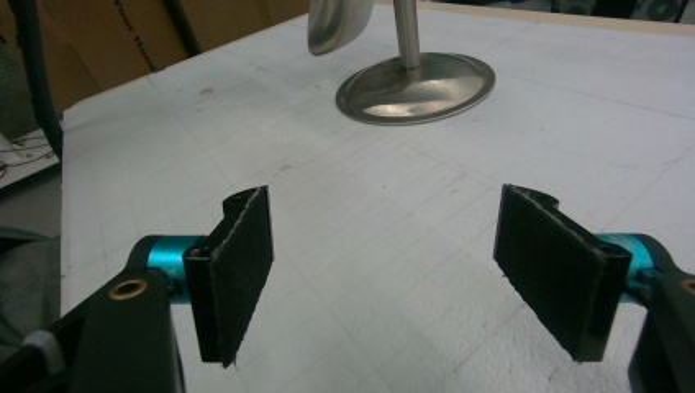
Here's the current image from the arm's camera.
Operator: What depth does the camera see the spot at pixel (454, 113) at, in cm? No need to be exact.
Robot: 28 cm
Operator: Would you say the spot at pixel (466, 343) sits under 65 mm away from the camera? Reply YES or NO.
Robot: NO
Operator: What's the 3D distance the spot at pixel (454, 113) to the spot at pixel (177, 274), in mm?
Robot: 255 mm
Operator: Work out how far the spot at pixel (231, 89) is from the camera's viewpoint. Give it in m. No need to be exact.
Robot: 0.43 m
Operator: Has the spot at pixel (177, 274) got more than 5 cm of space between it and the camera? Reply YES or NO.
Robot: YES
